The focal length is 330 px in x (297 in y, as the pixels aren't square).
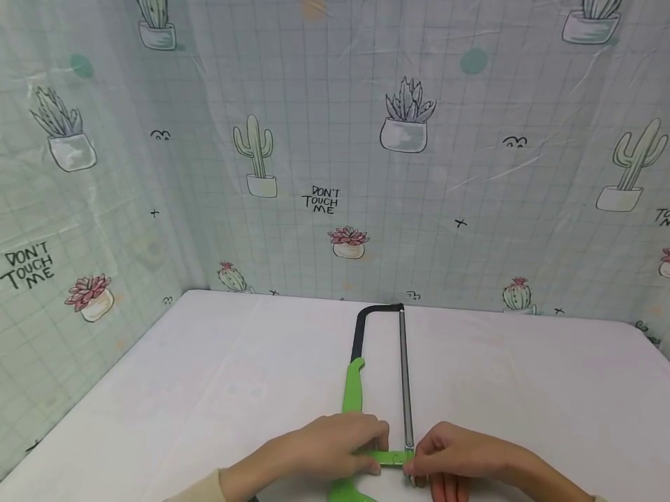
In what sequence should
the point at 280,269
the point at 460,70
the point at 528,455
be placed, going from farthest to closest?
the point at 280,269 > the point at 460,70 > the point at 528,455

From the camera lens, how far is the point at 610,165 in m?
0.508

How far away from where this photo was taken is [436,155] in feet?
1.803

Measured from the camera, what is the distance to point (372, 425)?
0.430 meters

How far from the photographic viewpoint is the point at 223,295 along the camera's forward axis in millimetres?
789

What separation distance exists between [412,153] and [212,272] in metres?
0.527

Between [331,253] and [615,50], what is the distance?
1.856 feet

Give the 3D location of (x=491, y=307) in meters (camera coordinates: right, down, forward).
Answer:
(0.343, 0.138, 0.700)

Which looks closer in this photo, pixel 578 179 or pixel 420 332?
pixel 578 179

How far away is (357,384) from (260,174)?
0.449m

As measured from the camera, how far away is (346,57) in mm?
497

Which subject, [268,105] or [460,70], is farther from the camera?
[268,105]

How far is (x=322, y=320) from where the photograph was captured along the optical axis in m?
0.701

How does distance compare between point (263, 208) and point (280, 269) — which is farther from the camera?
point (280, 269)

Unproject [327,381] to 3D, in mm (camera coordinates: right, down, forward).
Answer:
(-13, 243, 551)

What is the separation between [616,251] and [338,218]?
52.1 cm

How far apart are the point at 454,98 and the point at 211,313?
0.656 m

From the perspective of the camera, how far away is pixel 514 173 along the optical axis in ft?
1.803

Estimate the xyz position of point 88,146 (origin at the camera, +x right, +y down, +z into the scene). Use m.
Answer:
(-0.380, -0.178, 0.528)

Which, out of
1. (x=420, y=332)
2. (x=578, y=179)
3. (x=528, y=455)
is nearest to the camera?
(x=528, y=455)

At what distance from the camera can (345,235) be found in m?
0.667

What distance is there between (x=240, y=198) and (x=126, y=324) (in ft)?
1.088

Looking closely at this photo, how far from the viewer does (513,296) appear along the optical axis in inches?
26.73
